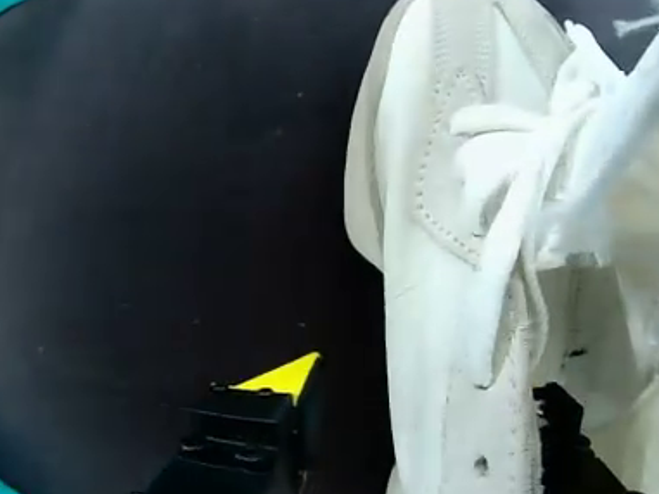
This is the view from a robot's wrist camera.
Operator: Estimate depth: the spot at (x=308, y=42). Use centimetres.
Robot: 15.9
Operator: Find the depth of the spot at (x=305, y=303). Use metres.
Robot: 0.151
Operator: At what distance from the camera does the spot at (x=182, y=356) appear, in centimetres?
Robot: 15.4
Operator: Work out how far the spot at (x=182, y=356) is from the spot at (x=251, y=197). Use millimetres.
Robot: 79
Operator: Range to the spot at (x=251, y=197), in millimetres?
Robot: 156
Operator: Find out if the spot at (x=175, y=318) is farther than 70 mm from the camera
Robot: Yes
